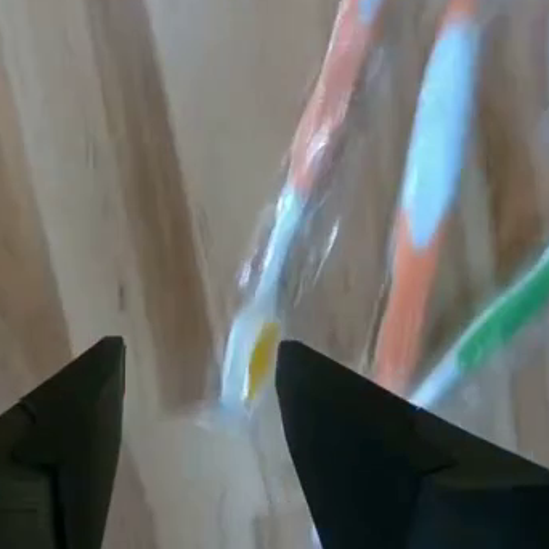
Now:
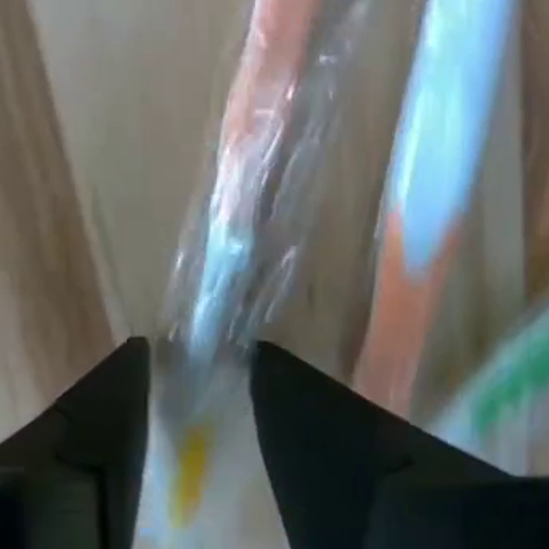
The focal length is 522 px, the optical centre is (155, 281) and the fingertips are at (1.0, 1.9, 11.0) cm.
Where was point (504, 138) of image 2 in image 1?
[475, 174]
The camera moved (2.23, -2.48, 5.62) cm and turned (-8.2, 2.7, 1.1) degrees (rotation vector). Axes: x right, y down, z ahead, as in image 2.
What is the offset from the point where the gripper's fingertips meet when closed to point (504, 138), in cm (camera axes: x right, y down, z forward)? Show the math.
Same point in image 1: (475, 174)
Lens distortion: small
Without the rotation = (475, 174) rotated by (8.2, -2.7, -1.1) degrees = (451, 91)
Parallax in x = 451 - 504 = -53 px
Pixels from centre = 451 - 155 = 296 px
Depth = (focal length * move right - pixels from centre * move ahead) / parallax = (522 * 2.23 - 296 * 5.62) / (-53) = (1164.06 - 1663.52) / (-53) = -499.46 / (-53) = 9.4 cm
Right of the camera = (x - centre x) * depth / focal length = (504 - 155) * 9.4 / 522 = 6.3 cm
Down from the camera = (y - centre y) * depth / focal length = (138 - 281) * 9.4 / 522 = -2.6 cm
From the fingertips = (right, down, depth) - fingertips = (6.3, -2.6, 9.4) - (1.0, 1.9, 11.0) = (5.3, -4.5, -1.6) cm
Between the fingers? no
